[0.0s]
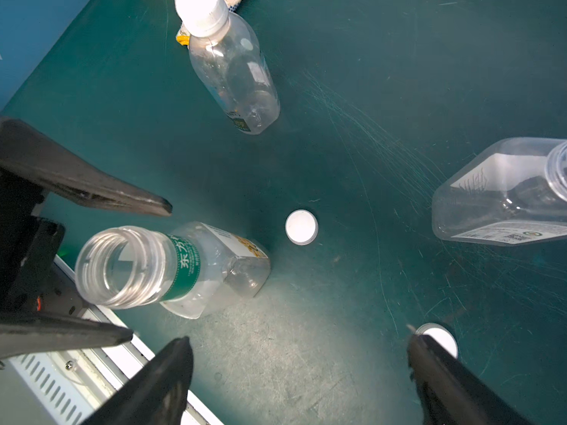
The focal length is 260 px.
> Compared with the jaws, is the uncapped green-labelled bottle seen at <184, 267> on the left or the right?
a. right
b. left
b. left
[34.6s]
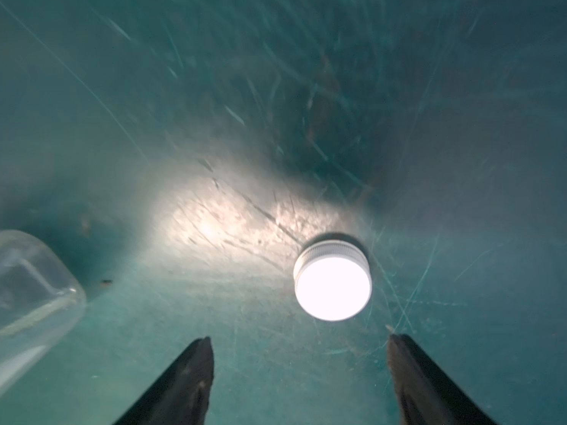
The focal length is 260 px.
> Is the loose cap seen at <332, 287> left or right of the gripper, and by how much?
right by 1.8 centimeters
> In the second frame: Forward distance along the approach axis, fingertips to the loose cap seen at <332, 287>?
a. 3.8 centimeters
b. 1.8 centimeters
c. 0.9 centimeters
a. 3.8 centimeters
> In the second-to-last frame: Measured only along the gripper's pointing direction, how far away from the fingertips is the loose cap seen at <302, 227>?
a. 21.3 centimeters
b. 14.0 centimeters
a. 21.3 centimeters
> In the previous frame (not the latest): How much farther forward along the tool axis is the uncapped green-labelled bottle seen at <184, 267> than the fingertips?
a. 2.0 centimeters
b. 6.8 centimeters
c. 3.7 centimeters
b. 6.8 centimeters
